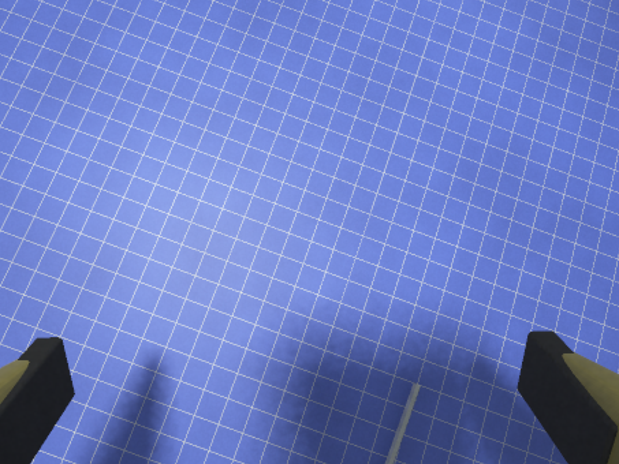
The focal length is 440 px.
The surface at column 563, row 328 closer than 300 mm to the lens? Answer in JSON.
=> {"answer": true}
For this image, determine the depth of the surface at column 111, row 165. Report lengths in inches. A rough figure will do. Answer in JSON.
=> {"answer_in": 7}
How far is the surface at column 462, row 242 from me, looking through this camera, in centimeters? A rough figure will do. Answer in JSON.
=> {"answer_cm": 18}
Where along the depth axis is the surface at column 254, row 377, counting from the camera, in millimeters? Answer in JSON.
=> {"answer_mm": 163}
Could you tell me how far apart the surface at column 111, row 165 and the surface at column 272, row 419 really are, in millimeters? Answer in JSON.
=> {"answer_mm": 115}
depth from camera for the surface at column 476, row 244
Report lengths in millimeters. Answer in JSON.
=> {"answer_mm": 180}
